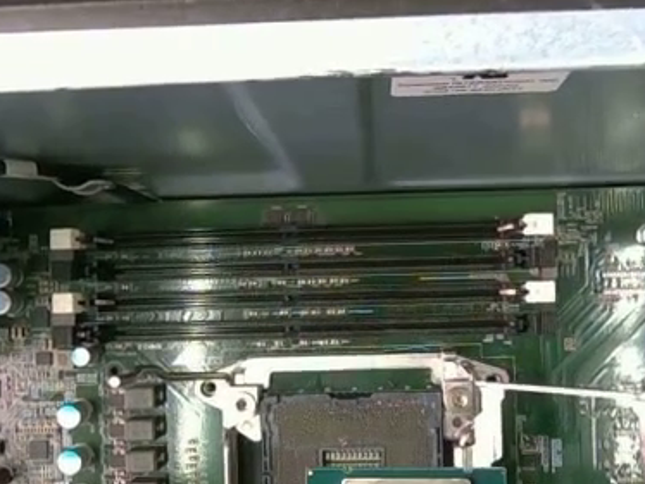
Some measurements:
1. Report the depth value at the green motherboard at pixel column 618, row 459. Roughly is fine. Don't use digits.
two hundred fourteen millimetres
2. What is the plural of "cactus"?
Cacti or cactuses
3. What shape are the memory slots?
Long and narrow
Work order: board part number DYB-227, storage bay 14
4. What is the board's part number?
DYB-227
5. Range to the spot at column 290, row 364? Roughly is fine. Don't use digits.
two hundred twenty-four millimetres
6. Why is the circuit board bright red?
It isn't red; it's green.
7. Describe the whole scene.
The photo looks down at a green circuit board inside a metal case. Long dark memory slots run across the board, with a metal-framed processor socket below them. A green-edged chip sits at the bottom of the view, and small cylindrical components line the left side.
